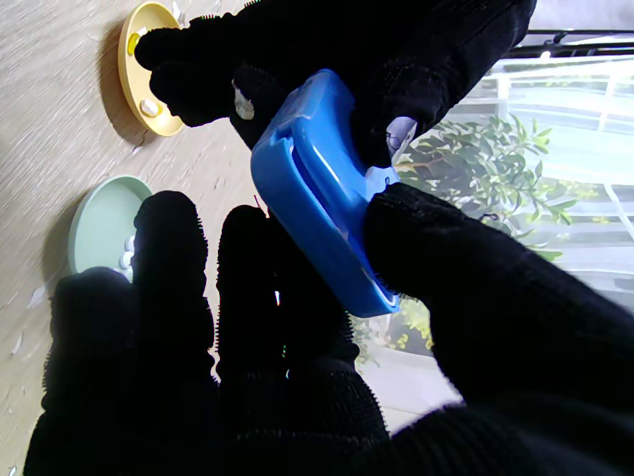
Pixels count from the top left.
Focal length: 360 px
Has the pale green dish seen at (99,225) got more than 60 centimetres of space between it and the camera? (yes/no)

no

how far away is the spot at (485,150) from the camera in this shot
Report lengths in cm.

75.9 centimetres

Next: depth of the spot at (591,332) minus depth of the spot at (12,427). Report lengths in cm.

-14.2 centimetres

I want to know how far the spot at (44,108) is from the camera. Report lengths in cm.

19.5 centimetres

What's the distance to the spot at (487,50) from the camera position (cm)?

13.6 centimetres

